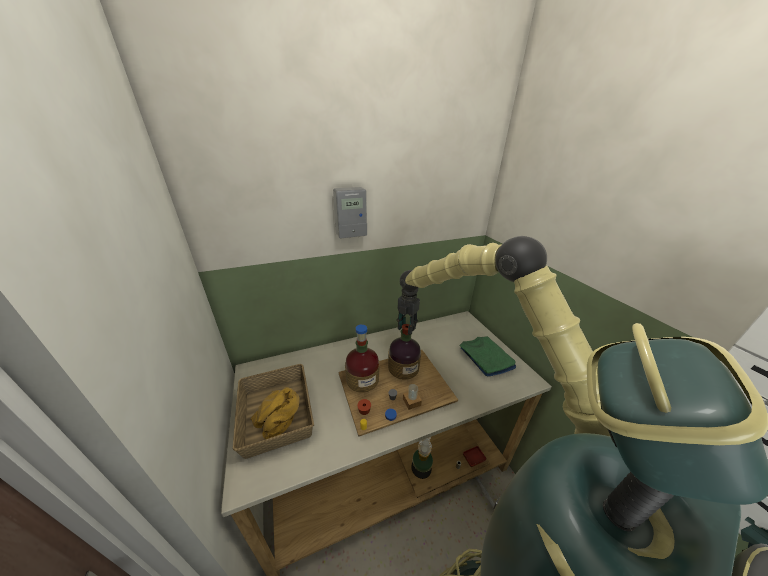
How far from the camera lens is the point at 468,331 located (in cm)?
164.4

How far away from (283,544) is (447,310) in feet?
4.78

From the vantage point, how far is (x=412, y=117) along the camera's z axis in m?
1.13

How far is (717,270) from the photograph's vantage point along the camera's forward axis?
75.5 centimetres

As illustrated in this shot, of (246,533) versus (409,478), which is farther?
(409,478)

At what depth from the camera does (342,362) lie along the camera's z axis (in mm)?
1408

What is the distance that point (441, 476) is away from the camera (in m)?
1.54

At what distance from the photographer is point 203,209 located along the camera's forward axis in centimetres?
102.2

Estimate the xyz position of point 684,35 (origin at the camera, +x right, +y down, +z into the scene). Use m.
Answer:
(0.809, -0.680, 0.739)

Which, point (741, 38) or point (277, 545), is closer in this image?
point (741, 38)

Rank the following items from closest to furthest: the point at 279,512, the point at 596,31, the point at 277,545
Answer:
1. the point at 596,31
2. the point at 277,545
3. the point at 279,512

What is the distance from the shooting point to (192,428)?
811 mm

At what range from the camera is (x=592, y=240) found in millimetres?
1044

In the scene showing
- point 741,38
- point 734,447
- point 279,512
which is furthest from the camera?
point 279,512

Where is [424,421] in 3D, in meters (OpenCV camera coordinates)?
(0.167, 0.551, 1.134)

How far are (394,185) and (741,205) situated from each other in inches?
41.36

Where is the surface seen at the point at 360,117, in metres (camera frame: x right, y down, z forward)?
(-0.091, -0.661, 1.064)

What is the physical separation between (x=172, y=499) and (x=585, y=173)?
1597 mm

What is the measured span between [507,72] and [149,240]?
4.879 ft

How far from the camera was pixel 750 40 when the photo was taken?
2.114ft

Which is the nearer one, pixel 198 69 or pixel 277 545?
pixel 198 69

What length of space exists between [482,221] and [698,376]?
1.33m

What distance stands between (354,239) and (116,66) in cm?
88.7
